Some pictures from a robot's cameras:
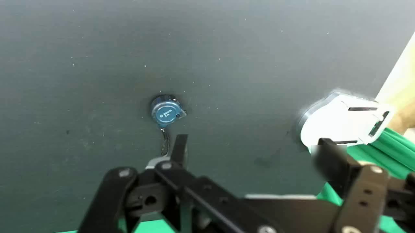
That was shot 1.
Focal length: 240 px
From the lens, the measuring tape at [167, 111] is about 0.47 m away.
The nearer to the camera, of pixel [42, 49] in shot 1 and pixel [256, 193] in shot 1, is pixel [42, 49] in shot 1.
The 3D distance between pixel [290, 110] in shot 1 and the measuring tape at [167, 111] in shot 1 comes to 0.31 m.
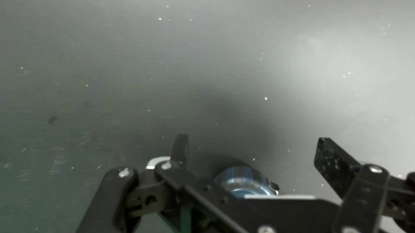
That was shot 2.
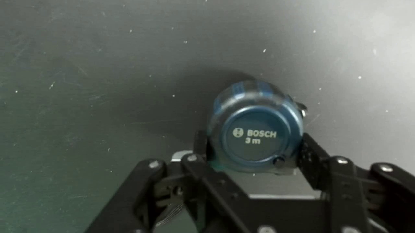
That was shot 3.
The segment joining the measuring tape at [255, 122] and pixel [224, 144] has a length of 0.02 m.
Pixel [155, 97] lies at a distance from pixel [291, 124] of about 0.10 m.
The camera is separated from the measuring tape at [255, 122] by 0.14 m.
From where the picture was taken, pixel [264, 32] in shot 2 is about 0.21 m away.
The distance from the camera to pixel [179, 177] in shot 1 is 0.11 m.
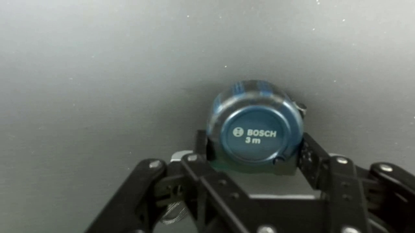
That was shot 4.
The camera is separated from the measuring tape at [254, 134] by 0.15 m.
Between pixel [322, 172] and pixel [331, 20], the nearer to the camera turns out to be pixel [322, 172].
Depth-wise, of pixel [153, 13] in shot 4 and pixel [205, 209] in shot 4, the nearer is pixel [205, 209] in shot 4.
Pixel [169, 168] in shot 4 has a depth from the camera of 0.12 m.
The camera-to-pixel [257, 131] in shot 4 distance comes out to 0.15 m.
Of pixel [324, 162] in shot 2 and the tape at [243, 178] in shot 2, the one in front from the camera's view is pixel [324, 162] in shot 2.
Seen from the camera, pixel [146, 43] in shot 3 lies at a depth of 0.16 m.
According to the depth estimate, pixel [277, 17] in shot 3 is 0.15 m from the camera.
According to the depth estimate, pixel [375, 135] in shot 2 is 0.22 m from the camera.
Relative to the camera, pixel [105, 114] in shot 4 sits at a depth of 0.21 m.
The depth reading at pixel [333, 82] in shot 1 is 0.58 m.
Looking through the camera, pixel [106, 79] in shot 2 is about 0.23 m away.
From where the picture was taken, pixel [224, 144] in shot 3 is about 0.15 m away.
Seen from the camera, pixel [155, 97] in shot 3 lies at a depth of 0.18 m.
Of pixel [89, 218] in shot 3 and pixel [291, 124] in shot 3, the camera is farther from pixel [89, 218] in shot 3.
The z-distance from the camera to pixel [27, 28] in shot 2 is 0.23 m.
